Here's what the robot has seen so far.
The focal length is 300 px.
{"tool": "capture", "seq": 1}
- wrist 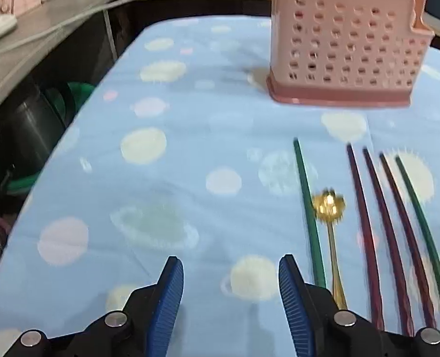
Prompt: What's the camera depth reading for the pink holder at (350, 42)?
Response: approximately 10.0 inches

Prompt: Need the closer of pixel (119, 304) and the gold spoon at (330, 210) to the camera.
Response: pixel (119, 304)

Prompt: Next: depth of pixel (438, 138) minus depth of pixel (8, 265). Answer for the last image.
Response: approximately 3.0 inches

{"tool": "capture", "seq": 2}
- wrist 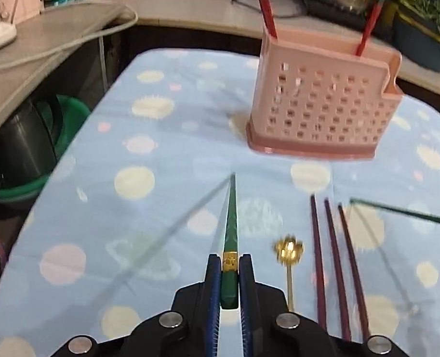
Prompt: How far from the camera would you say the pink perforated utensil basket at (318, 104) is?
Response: approximately 12.4 inches

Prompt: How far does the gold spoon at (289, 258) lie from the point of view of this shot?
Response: approximately 10.6 inches

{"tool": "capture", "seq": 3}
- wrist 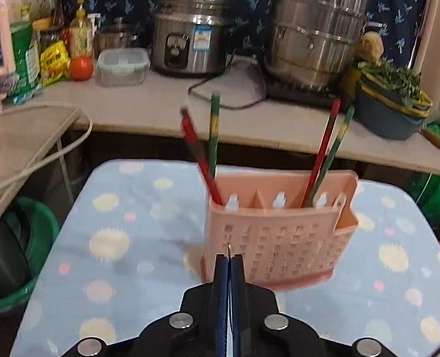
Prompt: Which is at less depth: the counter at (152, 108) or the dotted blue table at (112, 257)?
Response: the dotted blue table

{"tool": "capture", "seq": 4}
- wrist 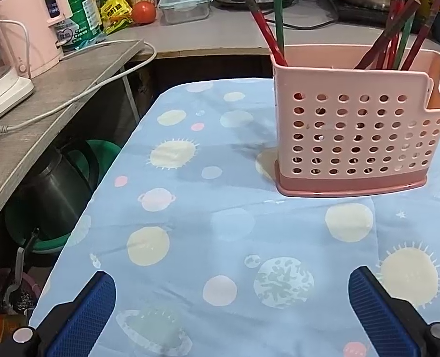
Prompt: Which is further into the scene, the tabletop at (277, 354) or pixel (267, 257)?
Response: pixel (267, 257)

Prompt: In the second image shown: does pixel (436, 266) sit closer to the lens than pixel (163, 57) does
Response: yes

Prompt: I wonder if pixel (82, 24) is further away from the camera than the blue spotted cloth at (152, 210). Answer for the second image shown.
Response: yes

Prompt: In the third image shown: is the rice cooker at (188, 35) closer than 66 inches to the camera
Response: yes

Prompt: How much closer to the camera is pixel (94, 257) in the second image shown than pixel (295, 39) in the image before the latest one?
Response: 17.6 inches

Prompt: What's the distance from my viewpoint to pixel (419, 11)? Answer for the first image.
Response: approximately 10.1 inches

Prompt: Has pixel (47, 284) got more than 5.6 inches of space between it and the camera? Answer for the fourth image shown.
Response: yes

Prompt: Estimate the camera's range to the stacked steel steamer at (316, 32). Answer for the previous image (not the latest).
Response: approximately 26.3 inches

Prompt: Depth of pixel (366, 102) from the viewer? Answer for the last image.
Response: approximately 8.9 inches

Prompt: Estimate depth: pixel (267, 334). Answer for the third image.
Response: approximately 2.8 inches

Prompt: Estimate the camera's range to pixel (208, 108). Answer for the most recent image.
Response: approximately 18.4 inches

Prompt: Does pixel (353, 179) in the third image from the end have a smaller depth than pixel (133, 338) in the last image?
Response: no

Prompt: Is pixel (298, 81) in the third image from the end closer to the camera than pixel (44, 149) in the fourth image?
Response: yes

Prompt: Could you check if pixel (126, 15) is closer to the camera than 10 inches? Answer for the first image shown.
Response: no

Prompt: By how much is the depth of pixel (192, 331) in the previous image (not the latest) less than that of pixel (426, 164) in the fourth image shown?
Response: 8.0 inches

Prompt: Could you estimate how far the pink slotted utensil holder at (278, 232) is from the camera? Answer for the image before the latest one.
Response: approximately 11.9 inches

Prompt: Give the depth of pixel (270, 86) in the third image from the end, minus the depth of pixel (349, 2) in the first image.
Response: 3.5 inches

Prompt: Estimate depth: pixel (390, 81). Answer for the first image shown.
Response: approximately 11.3 inches

